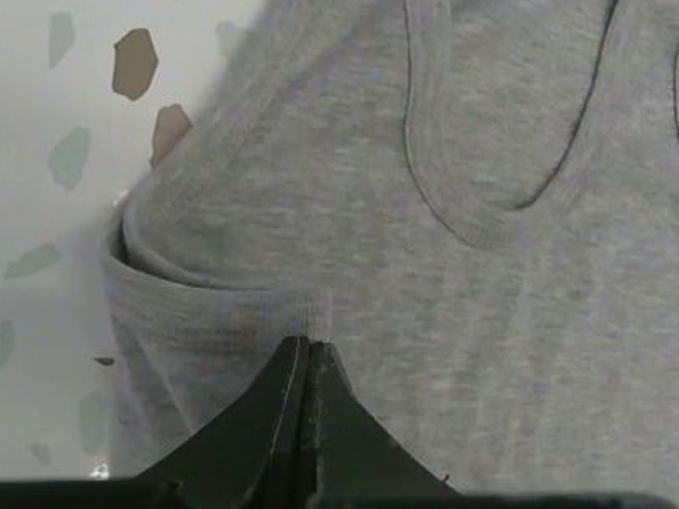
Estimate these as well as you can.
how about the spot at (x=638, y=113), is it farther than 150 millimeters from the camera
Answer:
yes
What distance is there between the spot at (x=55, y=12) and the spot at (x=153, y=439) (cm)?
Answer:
Estimated: 12.3 centimeters.
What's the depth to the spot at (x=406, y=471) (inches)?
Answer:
Close to 3.1 inches.
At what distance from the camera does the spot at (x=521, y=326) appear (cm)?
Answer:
Maybe 24.3 centimeters.
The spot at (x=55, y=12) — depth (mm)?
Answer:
177 millimeters, roughly.
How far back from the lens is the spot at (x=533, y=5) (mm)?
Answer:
234 millimeters.
